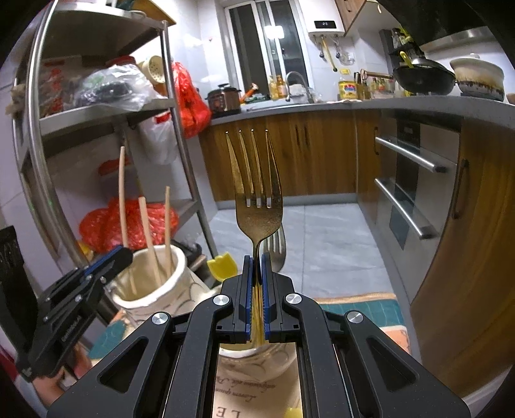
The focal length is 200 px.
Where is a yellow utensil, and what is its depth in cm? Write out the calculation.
Pixel: (223, 265)
Endpoints: (210, 273), (235, 261)
Size in the image = √((235 − 210)² + (273 − 261)²) = 28 px
Physical size ≈ 2.4 cm
Distance = focal length × physical size ÷ size in the image = 200 × 2.4 ÷ 28 = 17.1 cm
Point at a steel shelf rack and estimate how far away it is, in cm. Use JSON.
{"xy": [173, 106], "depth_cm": 62.1}
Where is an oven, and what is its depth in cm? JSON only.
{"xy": [415, 179], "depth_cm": 51.3}
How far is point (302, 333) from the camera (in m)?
0.06
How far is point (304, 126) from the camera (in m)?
1.28
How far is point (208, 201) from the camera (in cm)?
163.9
